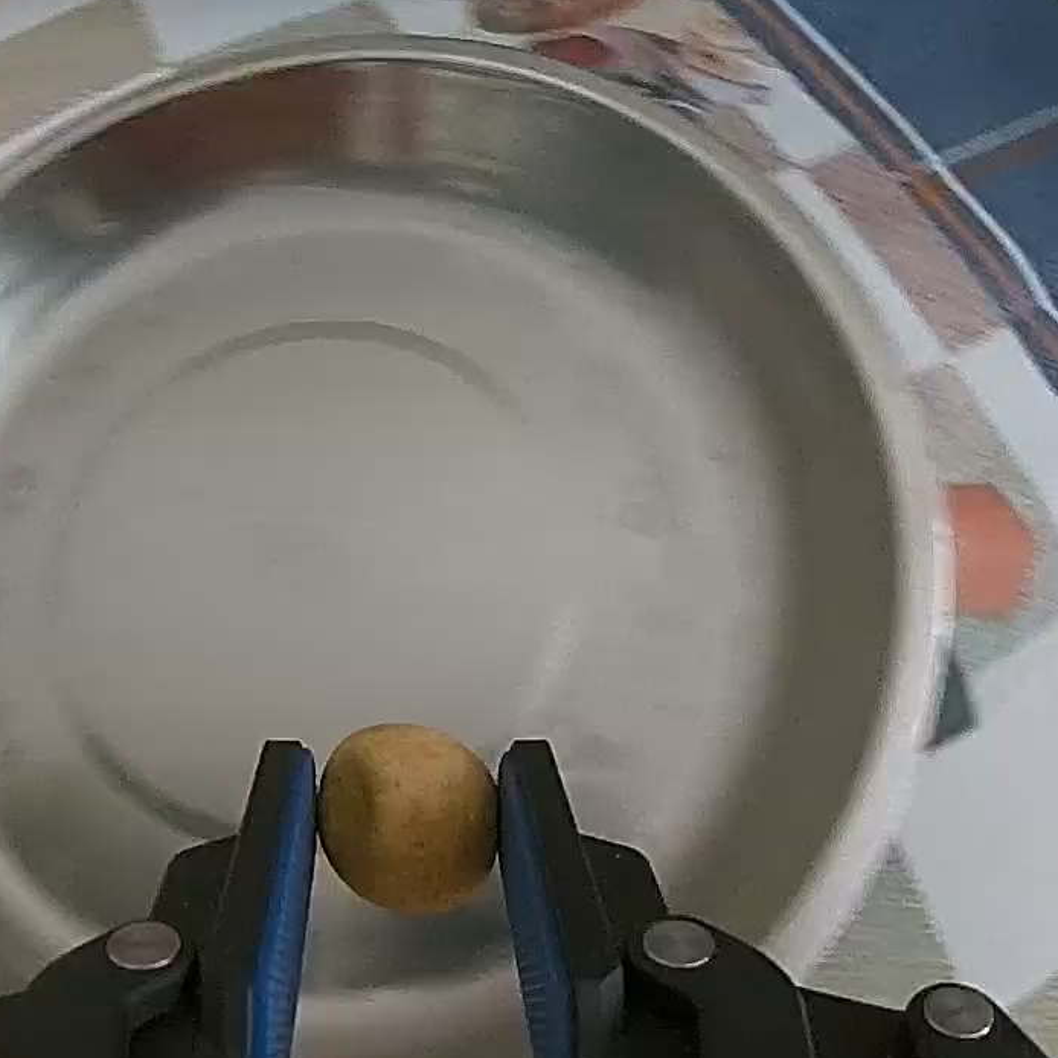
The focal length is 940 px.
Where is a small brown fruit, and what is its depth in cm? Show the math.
Position in the image: (403, 805)
Edge pixels: (407, 724), (407, 910)
Apparent size = 910 − 724 = 186 px
Physical size ≈ 2.5 cm
Distance = focal length × physical size / apparent size = 940 × 2.5 / 186 = 12.6 cm
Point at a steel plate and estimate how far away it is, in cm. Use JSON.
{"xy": [343, 386], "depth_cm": 20.2}
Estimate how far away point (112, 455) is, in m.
0.205
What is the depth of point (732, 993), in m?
0.070
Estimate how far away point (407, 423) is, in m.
0.196
